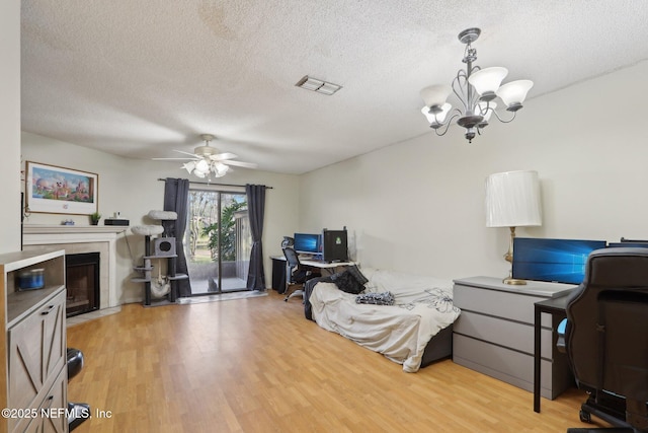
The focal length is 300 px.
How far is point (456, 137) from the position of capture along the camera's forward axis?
357 cm

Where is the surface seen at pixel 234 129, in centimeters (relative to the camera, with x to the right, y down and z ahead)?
(-109, -106, 369)

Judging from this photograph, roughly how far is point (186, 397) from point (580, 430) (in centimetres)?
257

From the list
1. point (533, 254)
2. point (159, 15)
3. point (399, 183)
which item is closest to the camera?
point (159, 15)

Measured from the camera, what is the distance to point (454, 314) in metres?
2.87

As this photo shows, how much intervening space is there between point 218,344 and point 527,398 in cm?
287

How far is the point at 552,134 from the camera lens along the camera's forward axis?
2.73 meters

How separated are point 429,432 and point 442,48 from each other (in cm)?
248

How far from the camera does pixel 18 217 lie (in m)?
1.54

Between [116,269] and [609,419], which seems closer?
[609,419]

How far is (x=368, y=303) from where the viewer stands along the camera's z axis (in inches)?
140

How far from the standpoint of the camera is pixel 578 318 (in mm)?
1573

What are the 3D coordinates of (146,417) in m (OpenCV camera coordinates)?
(-1.19, 1.34, 2.02)

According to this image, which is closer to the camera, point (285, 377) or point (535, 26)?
point (535, 26)

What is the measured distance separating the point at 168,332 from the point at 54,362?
2.48 m

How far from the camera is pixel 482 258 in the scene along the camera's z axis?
3.27 meters

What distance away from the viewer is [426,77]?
2438 mm

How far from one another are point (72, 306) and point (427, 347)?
4854 millimetres

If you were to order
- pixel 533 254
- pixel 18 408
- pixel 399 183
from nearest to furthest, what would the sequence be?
1. pixel 18 408
2. pixel 533 254
3. pixel 399 183

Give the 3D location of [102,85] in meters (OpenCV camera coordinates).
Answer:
(-1.88, -1.11, 2.57)

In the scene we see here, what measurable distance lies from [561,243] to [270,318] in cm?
347

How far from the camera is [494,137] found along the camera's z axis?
10.4ft

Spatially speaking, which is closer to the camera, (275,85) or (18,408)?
(18,408)
